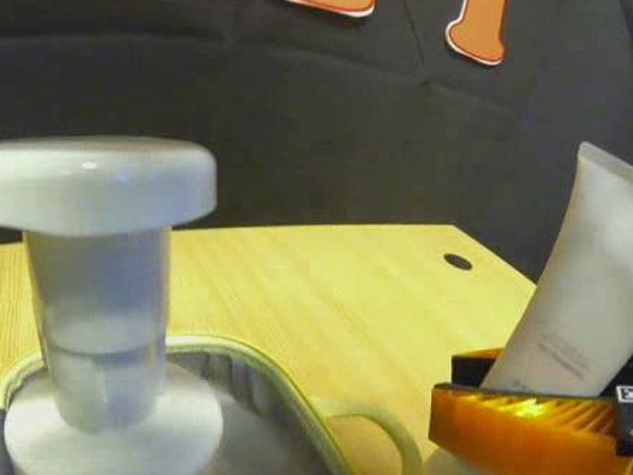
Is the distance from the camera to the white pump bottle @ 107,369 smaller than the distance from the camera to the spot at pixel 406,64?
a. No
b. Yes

b

